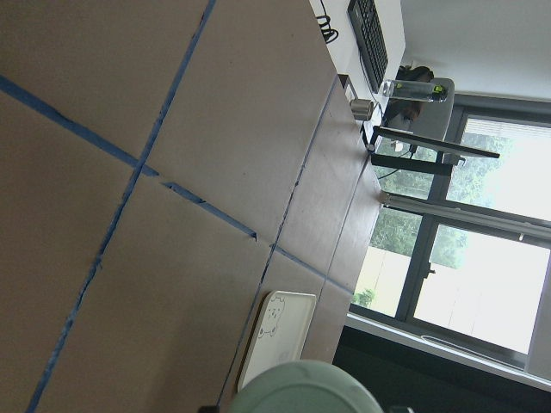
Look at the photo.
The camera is 33 cm above the work surface.
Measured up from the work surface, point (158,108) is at 0 cm.
